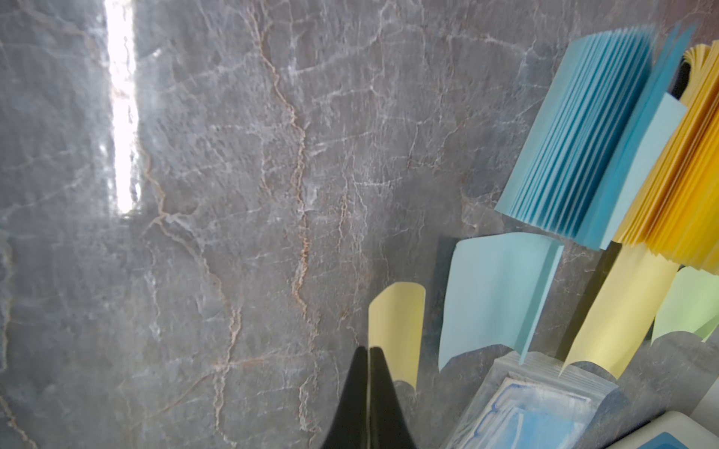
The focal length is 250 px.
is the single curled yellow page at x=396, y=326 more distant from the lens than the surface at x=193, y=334 yes
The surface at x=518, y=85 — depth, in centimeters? 12.0 cm
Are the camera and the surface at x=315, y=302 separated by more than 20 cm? no
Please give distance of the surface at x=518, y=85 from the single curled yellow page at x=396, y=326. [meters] 0.129 m
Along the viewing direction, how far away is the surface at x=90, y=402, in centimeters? 11.0 cm
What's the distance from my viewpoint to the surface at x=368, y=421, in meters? 0.064 m
